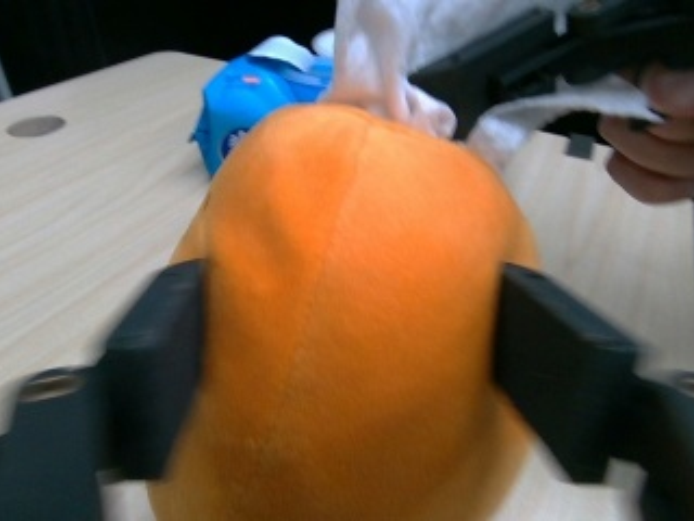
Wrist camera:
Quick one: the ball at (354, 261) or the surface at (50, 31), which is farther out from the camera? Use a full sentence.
When the surface at (50, 31) and the ball at (354, 261) are compared by camera distance, the farther is the surface at (50, 31).
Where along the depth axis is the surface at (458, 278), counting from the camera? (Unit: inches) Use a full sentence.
Looking through the camera, the surface at (458, 278) is about 3.4 in away.
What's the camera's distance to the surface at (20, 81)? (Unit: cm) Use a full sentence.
The distance from the camera to the surface at (20, 81) is 163.2 cm.
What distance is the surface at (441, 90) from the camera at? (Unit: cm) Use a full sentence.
Relative to the camera, the surface at (441, 90) sits at a depth of 12.7 cm.
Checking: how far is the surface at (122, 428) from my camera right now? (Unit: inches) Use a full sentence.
Looking through the camera, the surface at (122, 428) is about 2.5 in away.
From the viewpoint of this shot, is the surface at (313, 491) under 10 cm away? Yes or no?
yes
